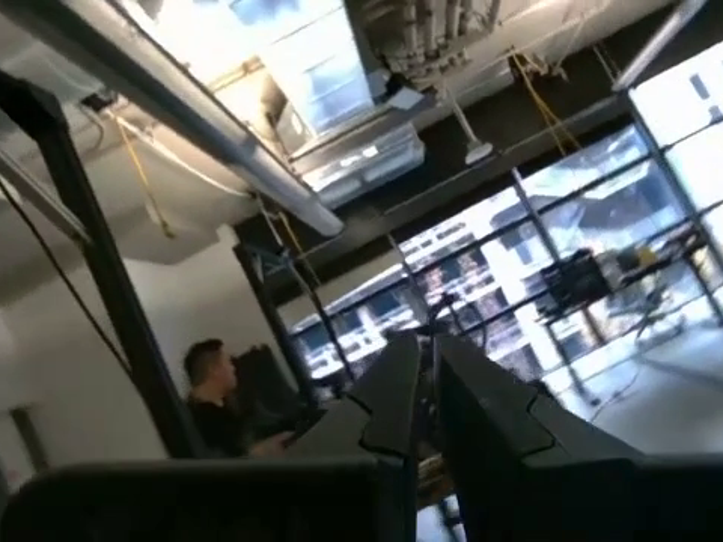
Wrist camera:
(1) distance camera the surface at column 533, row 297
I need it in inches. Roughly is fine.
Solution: 168 in
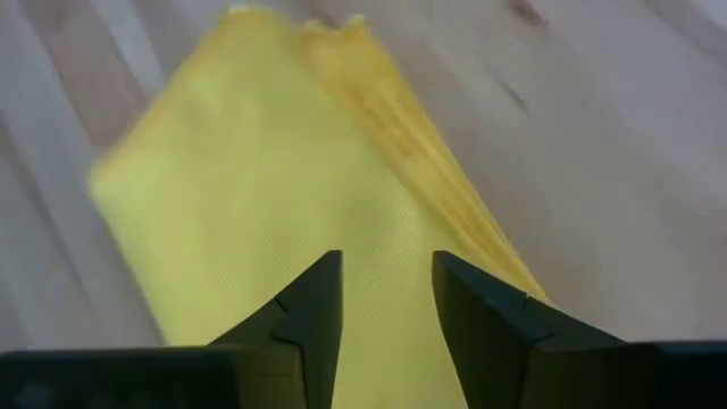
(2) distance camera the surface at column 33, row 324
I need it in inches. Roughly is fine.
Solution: 8 in
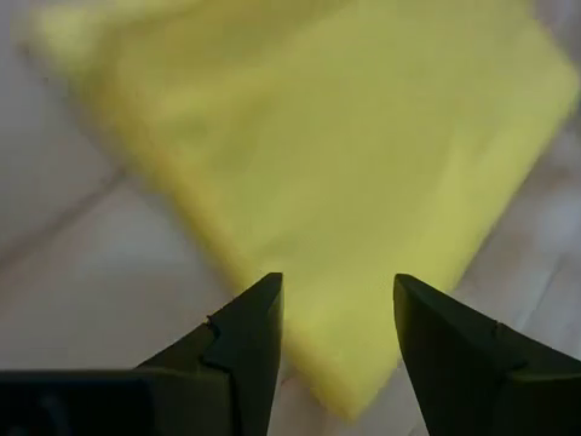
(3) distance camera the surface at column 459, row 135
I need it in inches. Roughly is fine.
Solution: 8 in
